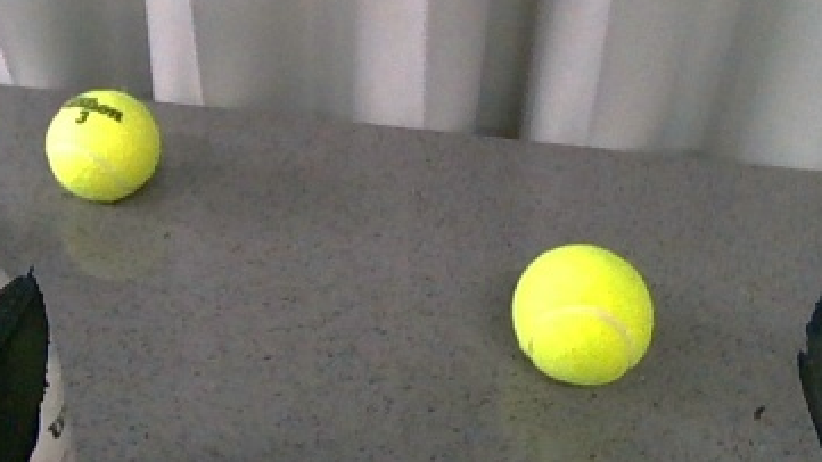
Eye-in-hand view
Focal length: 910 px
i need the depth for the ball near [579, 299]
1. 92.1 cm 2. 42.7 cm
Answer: 2.
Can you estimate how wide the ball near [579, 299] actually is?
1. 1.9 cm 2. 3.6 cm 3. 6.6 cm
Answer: 3.
